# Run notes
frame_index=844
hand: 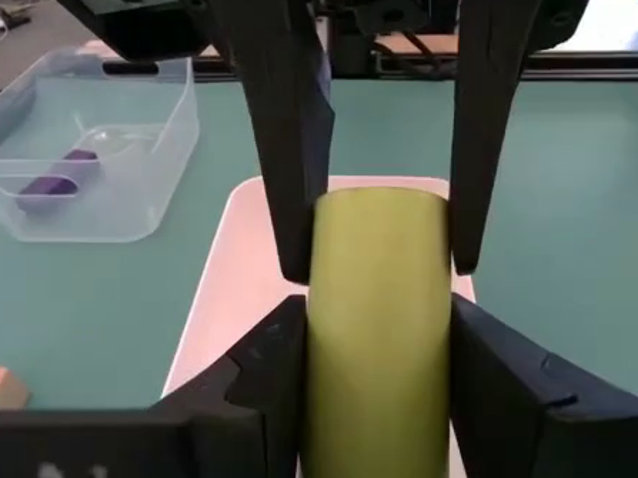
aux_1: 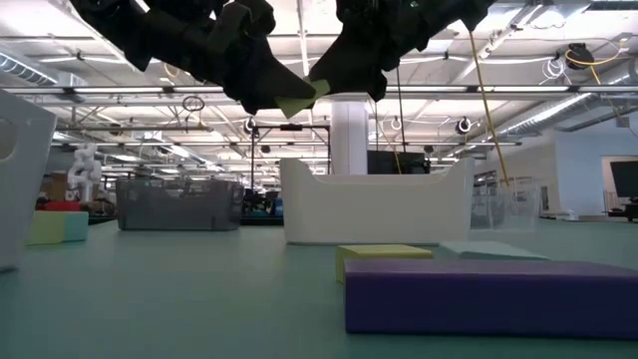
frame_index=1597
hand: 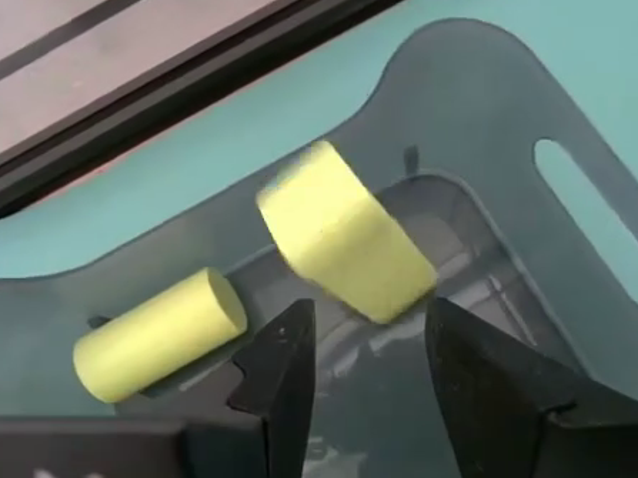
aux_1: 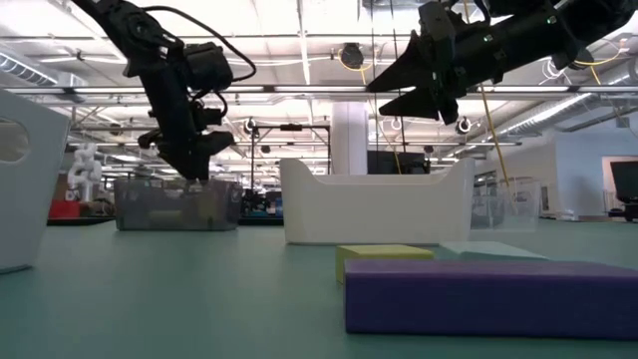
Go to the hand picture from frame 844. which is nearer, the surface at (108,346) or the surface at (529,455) the surface at (529,455)
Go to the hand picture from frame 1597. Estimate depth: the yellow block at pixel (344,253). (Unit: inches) 6.1 inches
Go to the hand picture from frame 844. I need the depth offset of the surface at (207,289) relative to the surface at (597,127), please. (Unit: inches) -8.8 inches
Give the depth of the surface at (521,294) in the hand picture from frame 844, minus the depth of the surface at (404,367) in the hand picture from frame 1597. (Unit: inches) 4.8 inches
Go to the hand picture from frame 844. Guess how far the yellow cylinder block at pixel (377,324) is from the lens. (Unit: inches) 3.3 inches
